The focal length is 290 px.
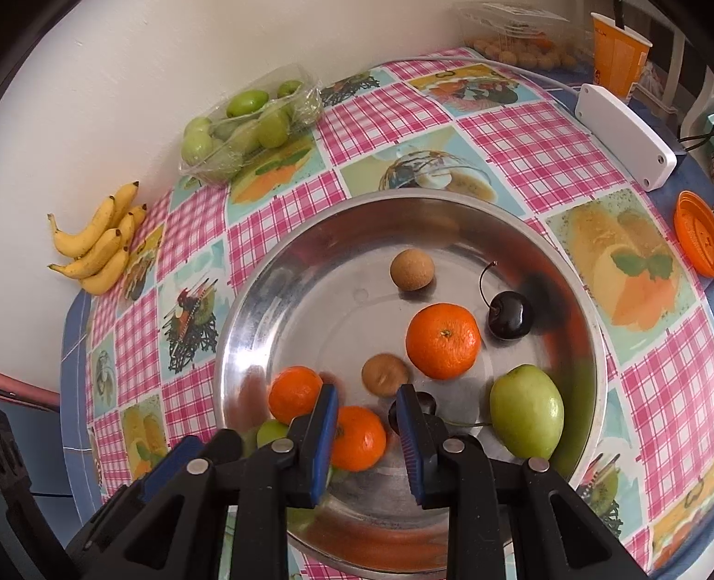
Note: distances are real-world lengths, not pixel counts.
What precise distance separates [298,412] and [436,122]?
270mm

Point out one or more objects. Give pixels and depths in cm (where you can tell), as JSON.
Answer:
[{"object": "white box", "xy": [625, 133]}, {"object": "largest", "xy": [443, 341], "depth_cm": 13.1}, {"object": "orange lid", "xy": [701, 235]}, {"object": "mandarin", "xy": [359, 438], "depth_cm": 12.9}, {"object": "steel bowl", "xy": [267, 306], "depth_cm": 19.4}, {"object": "orange cup", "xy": [616, 50]}]

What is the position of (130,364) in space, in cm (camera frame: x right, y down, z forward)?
(-28.7, 8.5, 26.6)

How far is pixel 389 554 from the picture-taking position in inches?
4.17

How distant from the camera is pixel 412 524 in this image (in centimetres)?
12.5

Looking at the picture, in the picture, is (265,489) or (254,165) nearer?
(265,489)

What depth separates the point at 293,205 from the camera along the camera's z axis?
247 mm

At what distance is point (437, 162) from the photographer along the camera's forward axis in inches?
8.47

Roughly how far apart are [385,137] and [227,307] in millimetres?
213

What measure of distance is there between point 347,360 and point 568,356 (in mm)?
136

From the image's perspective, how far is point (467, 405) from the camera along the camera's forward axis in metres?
0.146

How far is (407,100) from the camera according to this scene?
262mm

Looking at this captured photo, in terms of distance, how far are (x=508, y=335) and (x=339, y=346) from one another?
10.6cm

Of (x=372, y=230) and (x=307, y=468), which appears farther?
(x=372, y=230)

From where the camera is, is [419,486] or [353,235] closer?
[419,486]

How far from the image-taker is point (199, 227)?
11.39 inches

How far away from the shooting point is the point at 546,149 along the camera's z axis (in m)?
0.188

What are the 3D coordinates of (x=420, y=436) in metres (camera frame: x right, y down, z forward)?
(0.020, 0.047, 0.082)
